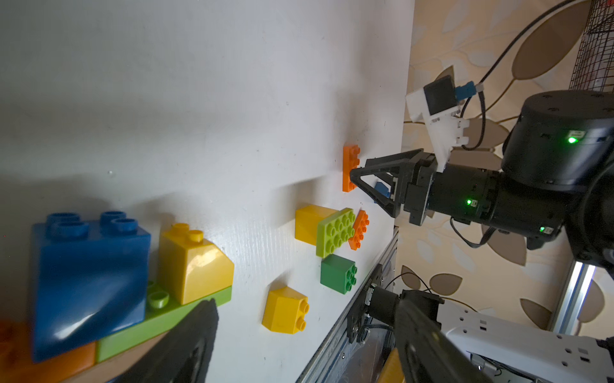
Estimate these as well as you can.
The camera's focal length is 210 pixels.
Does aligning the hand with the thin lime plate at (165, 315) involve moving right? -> no
